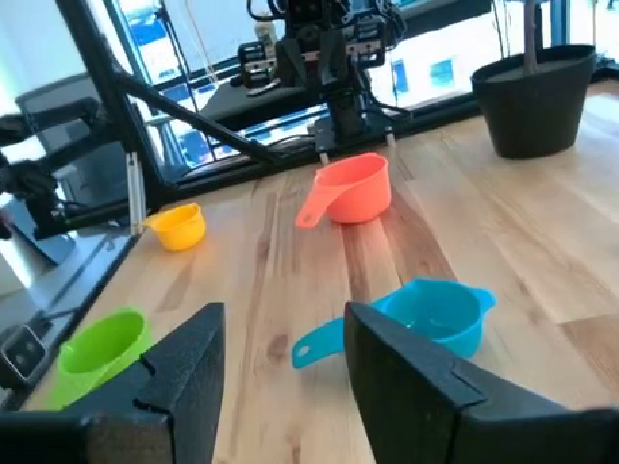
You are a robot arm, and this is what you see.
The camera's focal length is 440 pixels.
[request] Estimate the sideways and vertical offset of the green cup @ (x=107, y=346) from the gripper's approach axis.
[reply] 140 mm left / 171 mm down
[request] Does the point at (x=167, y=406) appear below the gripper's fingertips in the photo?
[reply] yes
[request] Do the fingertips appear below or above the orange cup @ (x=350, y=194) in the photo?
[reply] below
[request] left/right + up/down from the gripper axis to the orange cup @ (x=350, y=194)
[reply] 99 mm right / 61 mm down
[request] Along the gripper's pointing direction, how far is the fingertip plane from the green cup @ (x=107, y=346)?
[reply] 244 mm
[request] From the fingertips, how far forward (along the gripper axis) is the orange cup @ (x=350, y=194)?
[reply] 371 mm
